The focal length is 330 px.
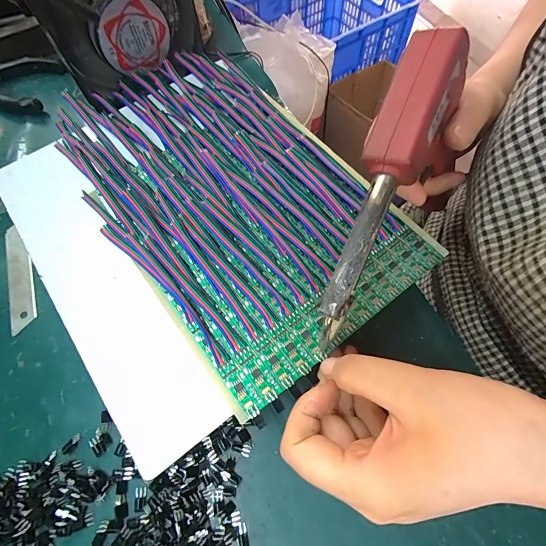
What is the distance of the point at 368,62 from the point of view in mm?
1069

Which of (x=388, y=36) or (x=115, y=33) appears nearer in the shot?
(x=115, y=33)

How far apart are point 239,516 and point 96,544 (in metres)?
0.08

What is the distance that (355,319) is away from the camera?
0.20 m

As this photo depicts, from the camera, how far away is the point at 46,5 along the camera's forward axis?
233mm

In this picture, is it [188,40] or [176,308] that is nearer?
[176,308]

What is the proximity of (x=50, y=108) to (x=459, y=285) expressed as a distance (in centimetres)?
42.5

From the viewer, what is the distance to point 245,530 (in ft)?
0.60

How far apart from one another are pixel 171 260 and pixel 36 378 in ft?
0.40

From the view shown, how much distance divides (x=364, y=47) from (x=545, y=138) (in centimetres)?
106.9

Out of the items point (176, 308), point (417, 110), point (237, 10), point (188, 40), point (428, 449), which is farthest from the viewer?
point (237, 10)

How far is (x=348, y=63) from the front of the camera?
3.356ft

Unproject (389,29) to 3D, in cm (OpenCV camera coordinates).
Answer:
(37.2, -77.8, 103.7)

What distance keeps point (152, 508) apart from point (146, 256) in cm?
14.9

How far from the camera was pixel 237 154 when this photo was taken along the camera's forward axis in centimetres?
24.5

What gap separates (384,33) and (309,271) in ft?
3.85

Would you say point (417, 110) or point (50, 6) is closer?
point (417, 110)

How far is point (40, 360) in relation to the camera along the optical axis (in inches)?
8.88

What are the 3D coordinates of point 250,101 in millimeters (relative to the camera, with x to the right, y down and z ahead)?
(-18, -136, 259)

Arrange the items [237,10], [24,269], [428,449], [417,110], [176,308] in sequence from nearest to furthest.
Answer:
[428,449] < [417,110] < [176,308] < [24,269] < [237,10]

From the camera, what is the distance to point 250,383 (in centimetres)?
18.2

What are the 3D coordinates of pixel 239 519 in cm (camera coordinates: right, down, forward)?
(-1.9, 13.9, 18.4)

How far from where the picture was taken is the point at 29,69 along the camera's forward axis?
1.121 ft
